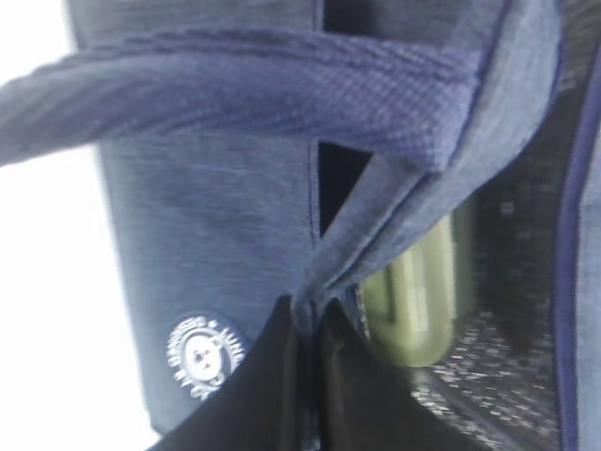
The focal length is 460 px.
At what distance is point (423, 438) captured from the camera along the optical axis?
2.47 inches

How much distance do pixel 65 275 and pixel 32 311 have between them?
2.0 centimetres

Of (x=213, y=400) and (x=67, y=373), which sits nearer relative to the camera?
(x=213, y=400)

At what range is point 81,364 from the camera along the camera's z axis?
22.4 centimetres

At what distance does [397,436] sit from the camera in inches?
2.48

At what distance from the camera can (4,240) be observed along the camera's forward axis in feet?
0.65

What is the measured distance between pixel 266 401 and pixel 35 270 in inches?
6.86

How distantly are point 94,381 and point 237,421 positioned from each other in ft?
0.64

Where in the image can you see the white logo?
(203, 355)

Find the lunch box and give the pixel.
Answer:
[418, 287]

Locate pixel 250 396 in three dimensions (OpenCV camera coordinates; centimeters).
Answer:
(-0.8, 3.0, 7.5)

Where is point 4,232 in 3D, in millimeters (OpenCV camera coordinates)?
(-125, 9, 197)

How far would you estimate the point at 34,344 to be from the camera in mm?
210

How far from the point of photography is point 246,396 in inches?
2.93

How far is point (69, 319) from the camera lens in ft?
0.72

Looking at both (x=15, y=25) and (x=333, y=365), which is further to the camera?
(x=15, y=25)

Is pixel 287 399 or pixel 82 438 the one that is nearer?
pixel 287 399

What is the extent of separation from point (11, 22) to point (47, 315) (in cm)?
12.5

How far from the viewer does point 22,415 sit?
0.699 feet
